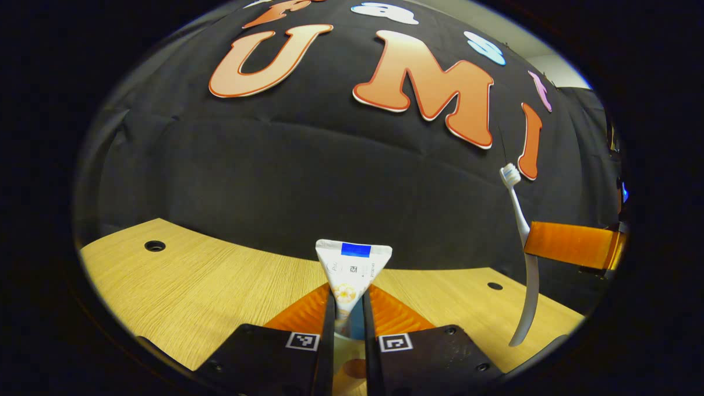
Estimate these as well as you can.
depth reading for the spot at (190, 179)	13.2 in
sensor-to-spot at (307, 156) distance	14.3 in
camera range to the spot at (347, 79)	13.2 in
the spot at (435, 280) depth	16.3 in
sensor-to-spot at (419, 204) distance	16.0 in
